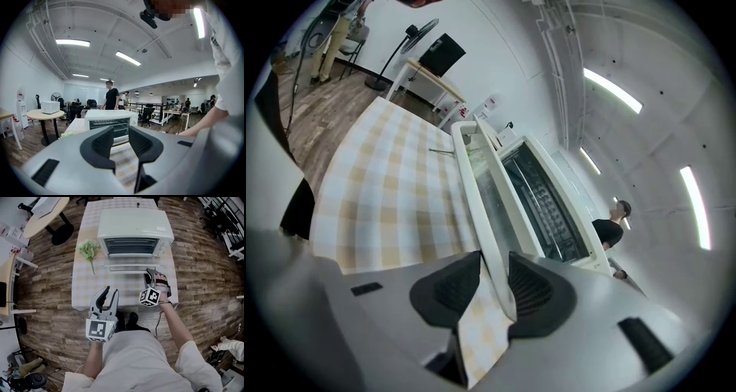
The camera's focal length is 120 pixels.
between the surface at (422, 231) and the surface at (399, 232) which is further from camera
Tell me briefly.
=> The surface at (422, 231), I'd say.
Any idea how far the surface at (590, 171) is from the surface at (422, 231)? (Unit: millimetres) No need to be exact. Answer in a sentence.
=> I'd say 5895 mm.
What's the distance to the surface at (590, 171) from the camera position? (Unit: millimetres) No need to be exact. Tell me briefly.
=> Estimated at 4084 mm.
What is the depth value of the surface at (510, 112)? (Unit: millimetres) No need to be exact. Tell me briefly.
=> About 2934 mm.
Tell me the distance from the viewpoint to the surface at (569, 158). (Unit: millimetres) No need to be exact. Tell me briefly.
=> 4623 mm.
What's the as-the-crow-flies distance from the surface at (430, 155) to the surface at (510, 112)? (Unit: millimetres) No need to be exact. Tell me briefly.
=> About 3570 mm.
